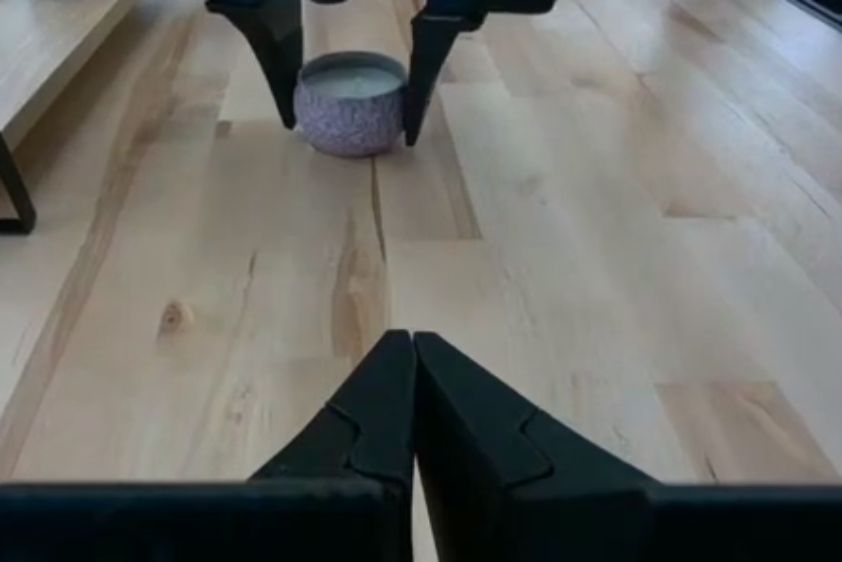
width of the small round candle tin near (x=350, y=103)?
5.4 cm

